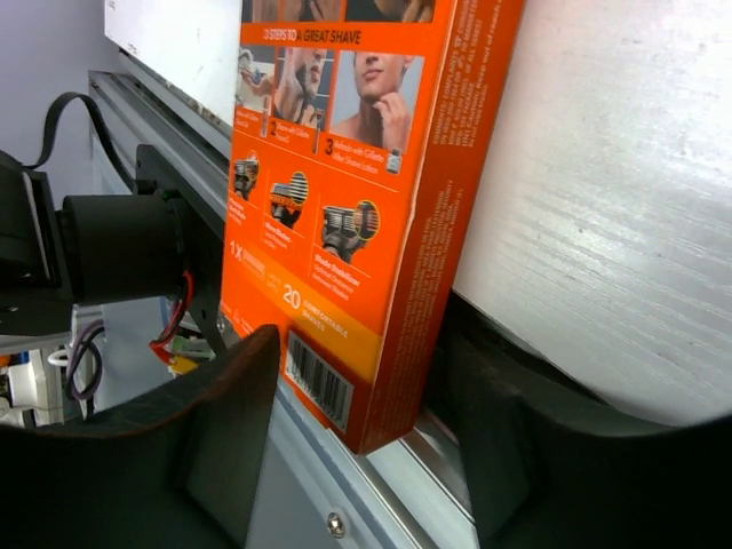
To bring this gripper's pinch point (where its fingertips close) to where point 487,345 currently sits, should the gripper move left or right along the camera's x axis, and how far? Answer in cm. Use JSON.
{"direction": "right", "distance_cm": 3.6}

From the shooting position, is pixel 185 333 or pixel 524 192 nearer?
pixel 524 192

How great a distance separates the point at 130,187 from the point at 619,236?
374 millimetres

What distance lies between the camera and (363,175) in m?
0.115

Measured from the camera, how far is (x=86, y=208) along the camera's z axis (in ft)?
0.778

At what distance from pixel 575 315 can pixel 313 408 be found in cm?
8.5

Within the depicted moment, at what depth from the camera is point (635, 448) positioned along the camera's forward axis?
43 millimetres

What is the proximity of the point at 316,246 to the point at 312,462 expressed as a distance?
0.112m

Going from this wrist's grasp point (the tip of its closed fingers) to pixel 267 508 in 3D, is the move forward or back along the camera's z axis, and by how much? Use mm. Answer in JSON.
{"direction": "forward", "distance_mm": 92}

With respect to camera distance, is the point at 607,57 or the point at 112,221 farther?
the point at 112,221

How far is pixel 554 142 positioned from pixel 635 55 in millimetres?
22

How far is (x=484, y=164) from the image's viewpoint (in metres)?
0.116

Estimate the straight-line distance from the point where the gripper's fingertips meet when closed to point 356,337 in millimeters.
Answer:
25

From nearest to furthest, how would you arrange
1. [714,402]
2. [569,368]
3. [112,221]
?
[714,402] → [569,368] → [112,221]

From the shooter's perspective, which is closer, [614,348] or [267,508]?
[614,348]

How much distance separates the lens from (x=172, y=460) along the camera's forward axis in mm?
69

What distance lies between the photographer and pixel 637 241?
0.091 metres

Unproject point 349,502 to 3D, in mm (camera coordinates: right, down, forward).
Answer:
(-6, 92, 179)

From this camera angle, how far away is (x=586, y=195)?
97 mm

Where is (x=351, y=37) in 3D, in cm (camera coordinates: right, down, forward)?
(-0.3, -5.9, 11.2)

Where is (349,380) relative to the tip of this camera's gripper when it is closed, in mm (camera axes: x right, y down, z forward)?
(-1, 12, -20)

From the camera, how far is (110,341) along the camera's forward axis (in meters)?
0.525

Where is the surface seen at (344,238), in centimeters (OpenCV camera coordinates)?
(-0.5, -0.9, 12.4)

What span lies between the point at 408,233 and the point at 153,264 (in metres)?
0.194

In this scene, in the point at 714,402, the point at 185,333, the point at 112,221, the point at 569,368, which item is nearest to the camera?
the point at 714,402

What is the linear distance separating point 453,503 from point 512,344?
0.184 feet

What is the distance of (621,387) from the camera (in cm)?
9.6
